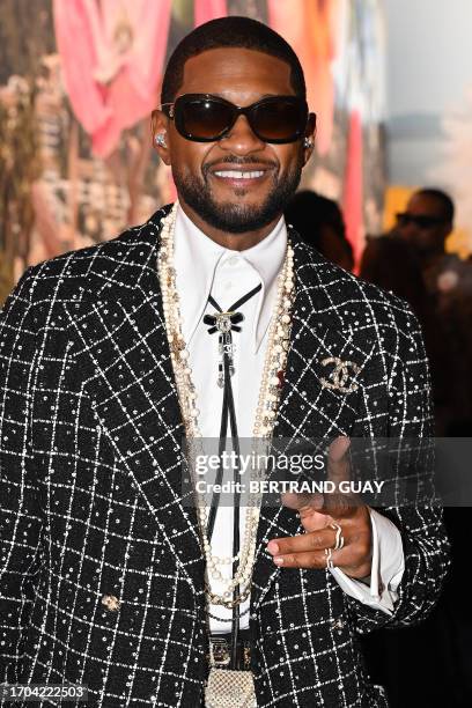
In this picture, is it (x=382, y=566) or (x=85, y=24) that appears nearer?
(x=382, y=566)

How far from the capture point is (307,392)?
2.36 metres

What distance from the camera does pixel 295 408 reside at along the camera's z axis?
2340 millimetres

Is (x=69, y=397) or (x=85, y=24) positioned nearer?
(x=69, y=397)

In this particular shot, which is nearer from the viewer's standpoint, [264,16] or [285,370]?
[285,370]

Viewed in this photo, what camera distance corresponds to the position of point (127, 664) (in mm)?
2195

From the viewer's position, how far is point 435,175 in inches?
315

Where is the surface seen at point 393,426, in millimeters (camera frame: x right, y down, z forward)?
(303, 139, 2420)

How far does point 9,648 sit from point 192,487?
437mm

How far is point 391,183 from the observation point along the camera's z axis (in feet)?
26.4

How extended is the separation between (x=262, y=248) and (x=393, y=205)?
5.72m

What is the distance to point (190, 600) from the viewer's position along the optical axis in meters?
2.20

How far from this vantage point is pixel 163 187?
20.4 feet

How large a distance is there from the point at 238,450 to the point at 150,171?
13.0ft

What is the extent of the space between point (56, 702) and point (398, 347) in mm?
906

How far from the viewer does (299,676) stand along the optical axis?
2.26m

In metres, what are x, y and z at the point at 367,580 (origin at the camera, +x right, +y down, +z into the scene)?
(0.23, 0.40, 2.23)

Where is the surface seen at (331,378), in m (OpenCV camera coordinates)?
(0.18, 0.05, 2.39)

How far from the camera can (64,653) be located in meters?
2.22

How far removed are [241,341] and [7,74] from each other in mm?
3290

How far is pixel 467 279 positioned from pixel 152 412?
5323 mm
